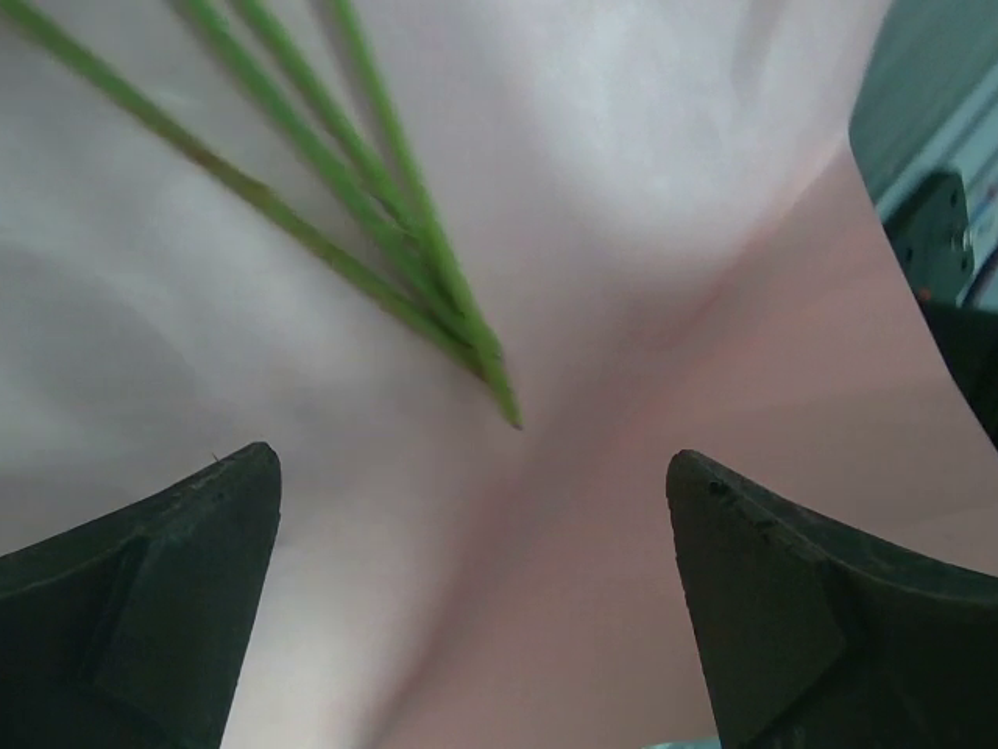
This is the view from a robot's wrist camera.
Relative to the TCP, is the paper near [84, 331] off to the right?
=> no
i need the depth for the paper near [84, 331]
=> approximately 14.4 cm
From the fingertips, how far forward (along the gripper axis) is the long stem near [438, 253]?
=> approximately 6.1 cm
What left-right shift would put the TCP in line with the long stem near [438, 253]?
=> 0.9 cm left
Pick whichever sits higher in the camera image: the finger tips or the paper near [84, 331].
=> the paper near [84, 331]
